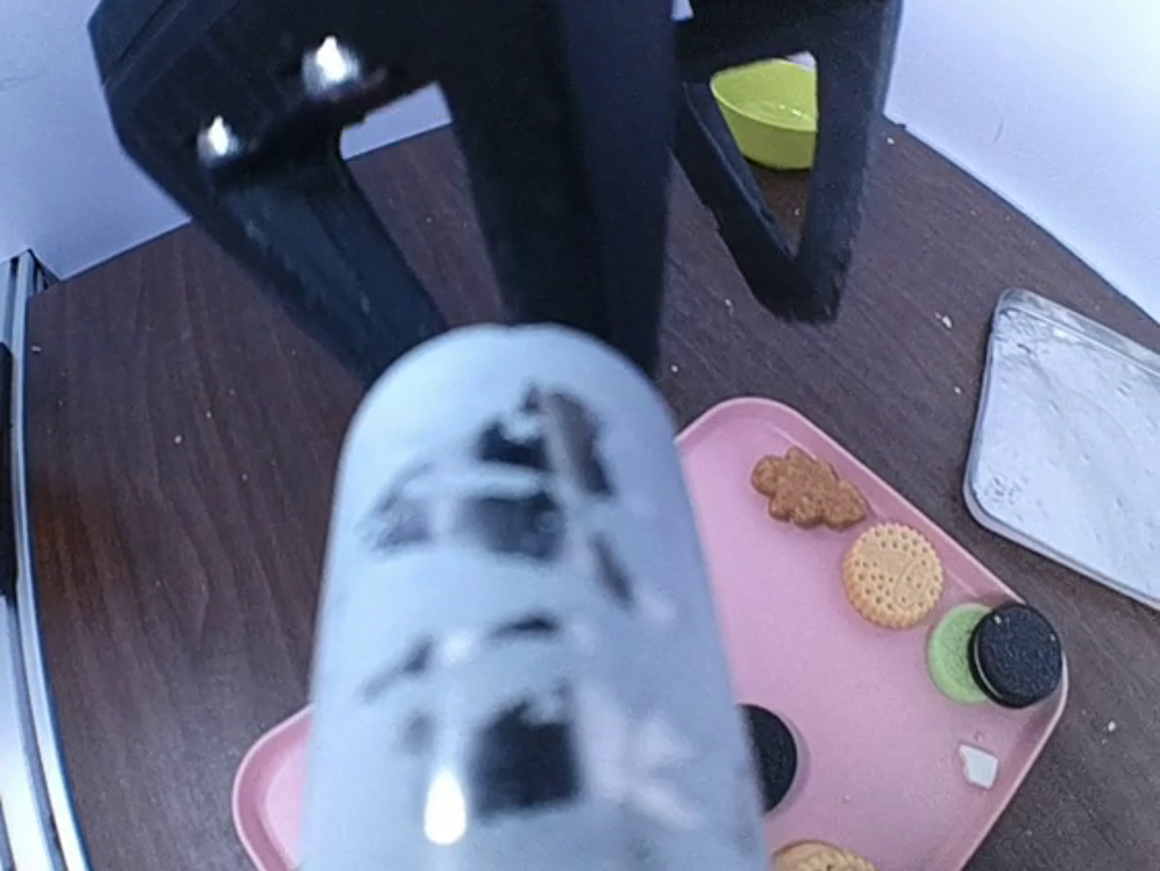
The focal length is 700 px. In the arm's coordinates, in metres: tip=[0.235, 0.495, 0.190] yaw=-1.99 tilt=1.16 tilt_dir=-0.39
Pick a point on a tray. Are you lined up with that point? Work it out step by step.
Tray: at (882, 789)
Going straight down, the gripper lands at: (548, 840)
Offset right in the image ~ 0.131 m
Offset up in the image ~ 0.003 m
Image right, in the arm's axes = (cos(yaw), sin(yaw)) = (cos(-1.99), sin(-1.99)) = (-0.407, -0.913)
Image up, in the arm's axes = (-sin(yaw), cos(yaw)) = (0.913, -0.407)
Move = offset right * image right + offset up * image up = 0.131 * (-0.407, -0.913) + 0.003 * (0.913, -0.407) = (-0.051, -0.121) m
Goal = tip + move = (0.235, 0.495) + (-0.051, -0.121) = (0.184, 0.374) m
Distance to move = sqrt((-0.051)**2 + (-0.121)**2) = 0.131 m
Lined up (within 0.02 m)? 0.131 >= 0.02, so no
